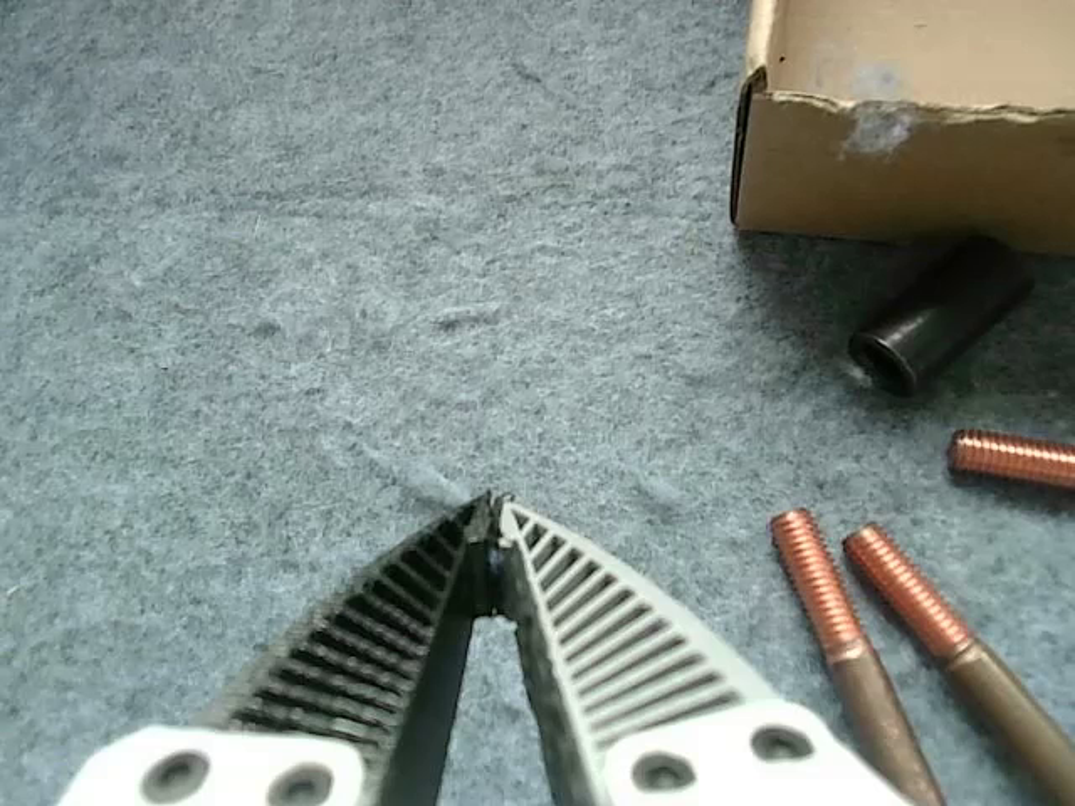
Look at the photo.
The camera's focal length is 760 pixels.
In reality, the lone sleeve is 17 mm wide.
